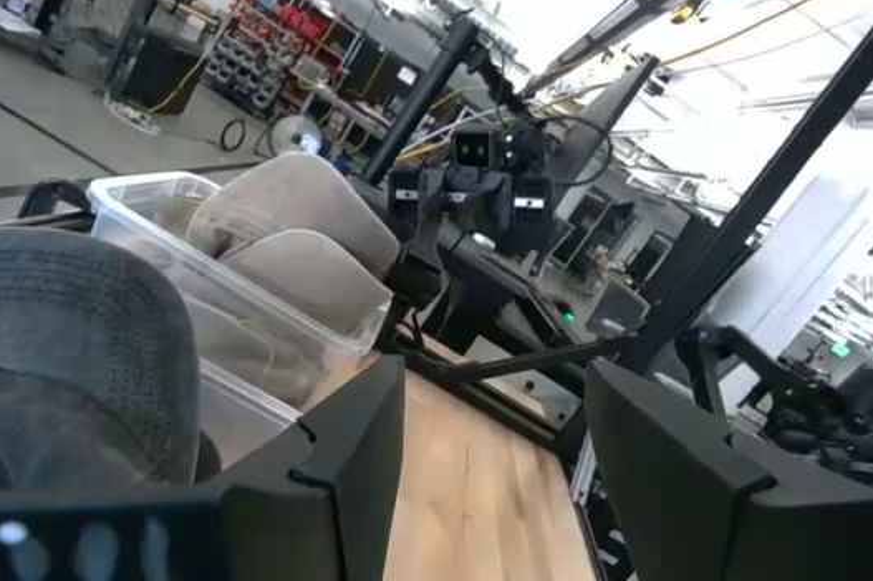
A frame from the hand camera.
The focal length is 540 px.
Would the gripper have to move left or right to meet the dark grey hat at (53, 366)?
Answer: Left.
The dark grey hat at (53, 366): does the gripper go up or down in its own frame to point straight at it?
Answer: Down.
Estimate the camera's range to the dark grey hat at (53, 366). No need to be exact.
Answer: ~229mm.
